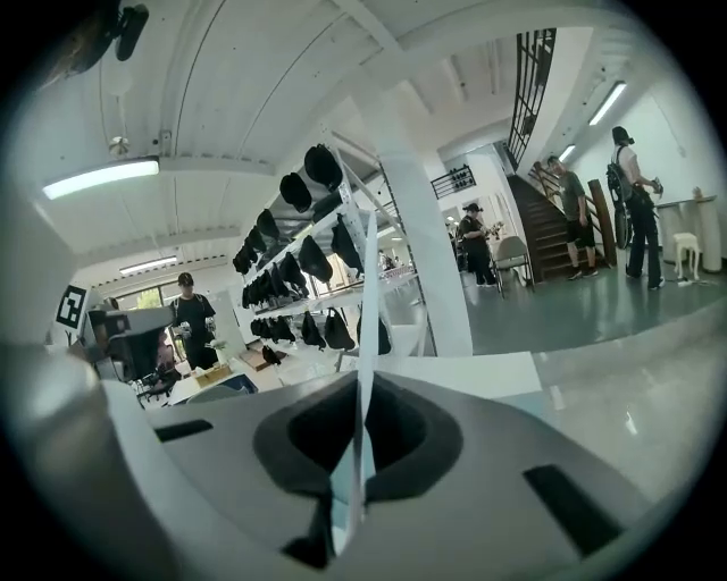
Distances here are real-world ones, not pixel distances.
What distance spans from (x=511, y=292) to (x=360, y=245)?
2.47 meters

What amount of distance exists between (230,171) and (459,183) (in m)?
6.17

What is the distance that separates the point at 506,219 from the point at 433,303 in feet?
8.13

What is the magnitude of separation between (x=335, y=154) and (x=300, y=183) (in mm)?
276

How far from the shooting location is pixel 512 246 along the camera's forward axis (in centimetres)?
164.5

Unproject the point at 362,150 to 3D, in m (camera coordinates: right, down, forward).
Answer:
(0.001, -0.886, 0.934)

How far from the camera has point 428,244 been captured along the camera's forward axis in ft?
3.25

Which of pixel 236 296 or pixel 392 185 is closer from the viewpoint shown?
pixel 392 185

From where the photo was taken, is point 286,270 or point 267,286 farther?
point 267,286

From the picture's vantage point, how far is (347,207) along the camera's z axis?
0.72m

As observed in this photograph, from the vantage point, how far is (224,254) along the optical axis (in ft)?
13.46

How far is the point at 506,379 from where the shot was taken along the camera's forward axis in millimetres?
320

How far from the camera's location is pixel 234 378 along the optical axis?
1.07 metres

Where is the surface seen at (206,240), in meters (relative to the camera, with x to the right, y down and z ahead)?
(-3.052, -0.924, 2.588)

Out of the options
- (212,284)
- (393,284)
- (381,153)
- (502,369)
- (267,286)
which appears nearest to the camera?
(502,369)

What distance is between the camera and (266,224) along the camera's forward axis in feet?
3.62

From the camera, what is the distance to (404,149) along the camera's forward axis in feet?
2.99
